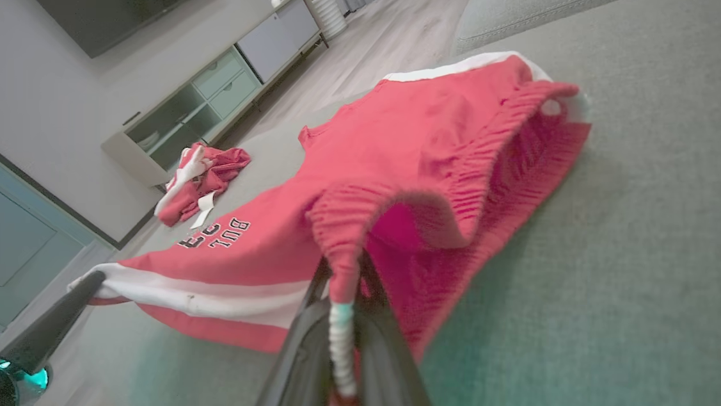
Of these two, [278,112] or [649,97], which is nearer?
[649,97]

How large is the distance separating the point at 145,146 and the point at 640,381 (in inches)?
89.17

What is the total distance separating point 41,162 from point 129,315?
1.993 metres

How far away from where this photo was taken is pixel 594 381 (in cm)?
10.7

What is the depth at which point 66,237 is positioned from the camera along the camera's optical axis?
2.206 m

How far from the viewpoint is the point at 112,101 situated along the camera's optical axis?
1.905 meters

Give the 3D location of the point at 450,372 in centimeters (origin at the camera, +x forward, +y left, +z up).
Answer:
(13.3, -3.9, -7.4)

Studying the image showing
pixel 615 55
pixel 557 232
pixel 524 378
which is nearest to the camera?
pixel 524 378

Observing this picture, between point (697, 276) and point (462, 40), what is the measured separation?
1.714 ft

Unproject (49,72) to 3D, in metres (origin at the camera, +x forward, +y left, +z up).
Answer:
(1.670, 1.738, 0.738)

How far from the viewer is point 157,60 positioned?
2.119 meters

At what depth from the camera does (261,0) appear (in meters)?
2.790

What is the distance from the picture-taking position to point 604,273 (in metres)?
0.128

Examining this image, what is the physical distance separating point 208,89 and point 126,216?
0.974m

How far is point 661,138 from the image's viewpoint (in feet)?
0.510

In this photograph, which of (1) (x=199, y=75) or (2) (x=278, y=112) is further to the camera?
(2) (x=278, y=112)

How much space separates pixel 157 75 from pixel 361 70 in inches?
54.71

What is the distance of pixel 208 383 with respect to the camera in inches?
8.15

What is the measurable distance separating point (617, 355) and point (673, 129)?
0.116 metres

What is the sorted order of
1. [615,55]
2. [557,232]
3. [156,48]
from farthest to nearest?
1. [156,48]
2. [615,55]
3. [557,232]

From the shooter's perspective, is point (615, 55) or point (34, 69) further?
point (34, 69)

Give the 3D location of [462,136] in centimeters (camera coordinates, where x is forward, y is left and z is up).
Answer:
(15.8, -4.9, 3.1)

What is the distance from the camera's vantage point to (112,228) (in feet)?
6.100
